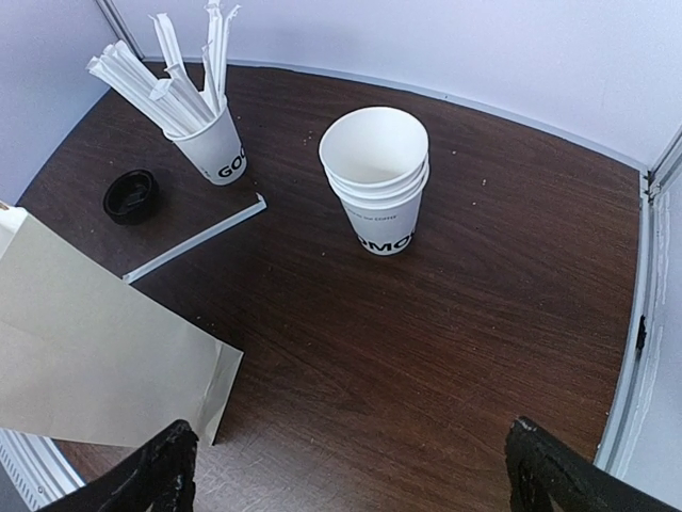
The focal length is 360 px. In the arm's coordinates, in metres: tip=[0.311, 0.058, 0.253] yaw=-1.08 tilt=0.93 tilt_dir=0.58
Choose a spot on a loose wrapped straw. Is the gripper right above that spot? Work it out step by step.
Loose wrapped straw: at (191, 239)
Going straight down, the gripper lands at: (386, 440)
Error right in the image ≈ -0.237 m
Error up in the image ≈ 0.237 m
Image right, in the arm's axes = (cos(yaw), sin(yaw)) = (cos(-1.08), sin(-1.08)) = (0.471, -0.882)
Image up, in the arm's axes = (-sin(yaw), cos(yaw)) = (0.882, 0.471)
Move = error right * image right + error up * image up = -0.237 * (0.471, -0.882) + 0.237 * (0.882, 0.471) = (0.097, 0.321) m
Goal = tip + move = (0.311, 0.058) + (0.097, 0.321) = (0.408, 0.379) m
Distance to move = sqrt(0.097^2 + 0.321^2) = 0.335 m
Lined up (within 0.02 m)? 0.335 >= 0.02, so no
